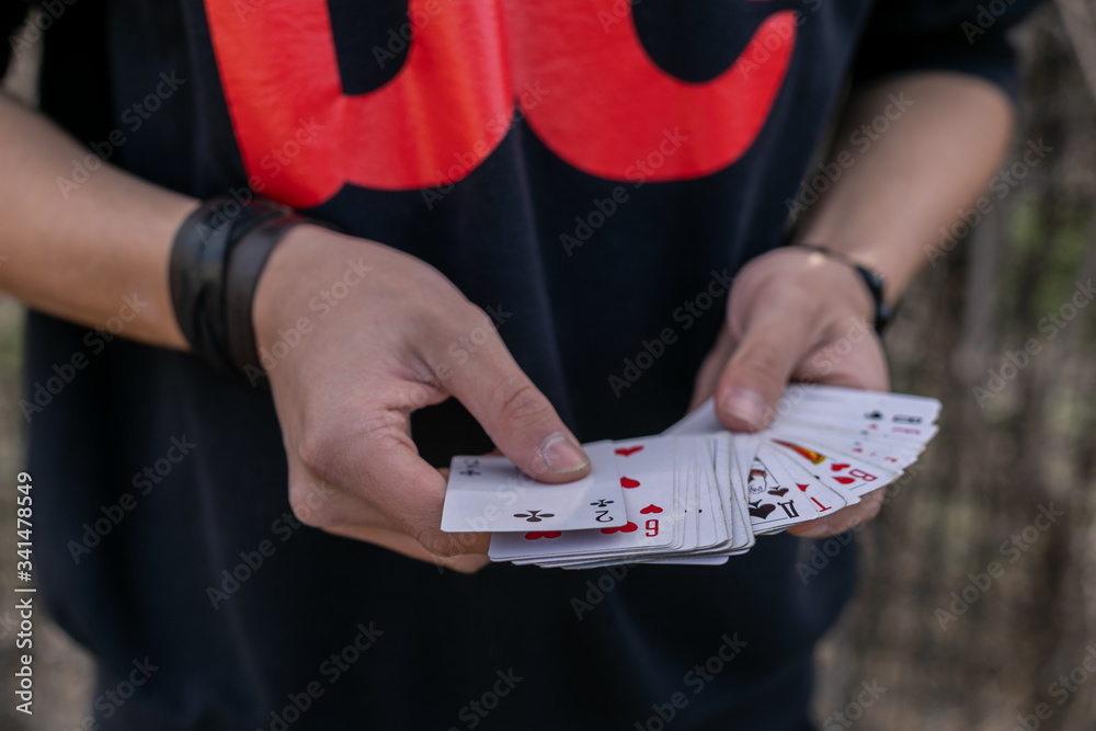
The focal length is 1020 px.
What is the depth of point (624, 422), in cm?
42.6
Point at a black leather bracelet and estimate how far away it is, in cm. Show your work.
Position in the image: (224, 276)
Opposite edges: (208, 364), (237, 202)
Apparent span = √((237 − 208)² + (364 − 202)²) = 165 px
Actual span ≈ 5.6 cm
Distance = focal length × actual span ÷ apparent span = 1020 × 5.6 ÷ 165 = 34.6 cm
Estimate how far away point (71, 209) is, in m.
0.35
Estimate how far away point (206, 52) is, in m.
0.34
